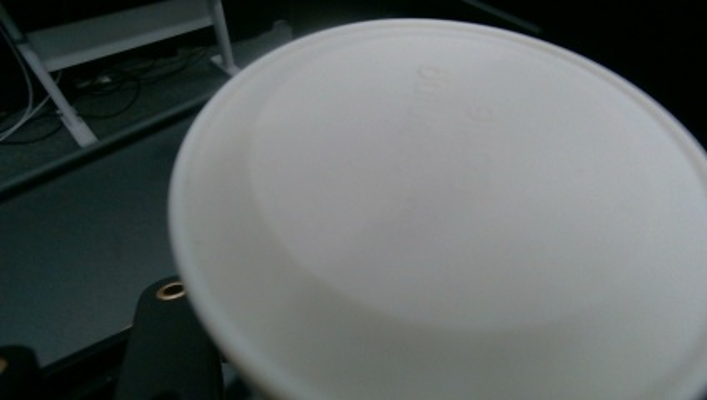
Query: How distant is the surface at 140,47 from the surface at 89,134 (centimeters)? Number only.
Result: 73.4
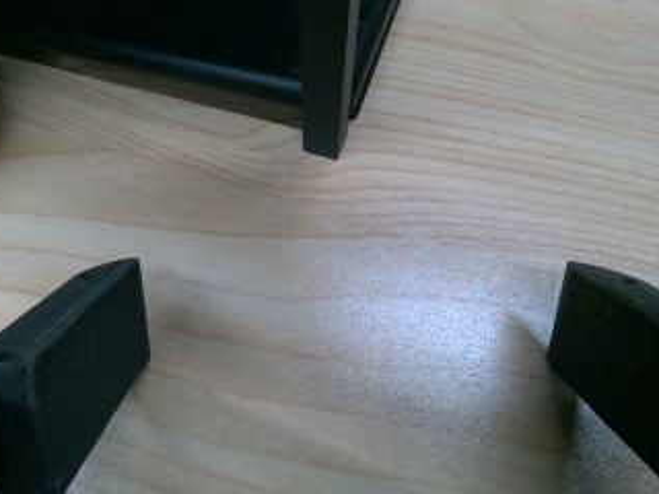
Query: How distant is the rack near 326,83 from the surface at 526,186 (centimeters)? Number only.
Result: 7.9
